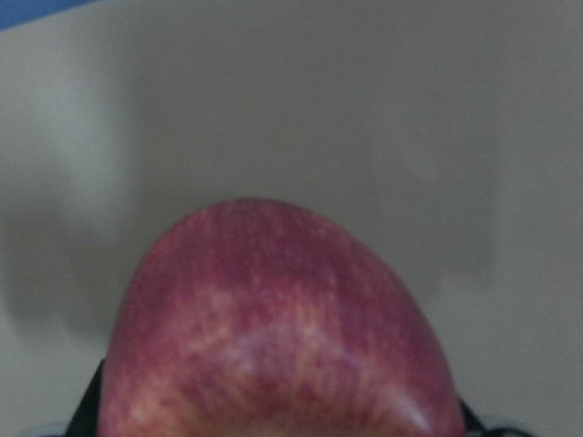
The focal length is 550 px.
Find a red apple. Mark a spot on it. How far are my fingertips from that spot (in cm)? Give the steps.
Where the fingertips would meet: at (260, 376), depth ~ 16.0 cm
Red apple: at (268, 342), depth ~ 11.1 cm
Forward = object depth - fingertip depth = 11.1 - 16.0 = -4.9 cm
Right of the fingertips ~ -0.2 cm
Down from the fingertips ~ -2.4 cm
Straight-line distance = sqrt(forward**2 + right**2 + down**2) = sqrt((-4.9)**2 + (-0.2)**2 + (-2.4)**2) = 5.5 cm
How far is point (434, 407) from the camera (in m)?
0.111
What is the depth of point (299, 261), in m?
0.124
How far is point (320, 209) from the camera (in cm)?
15.2
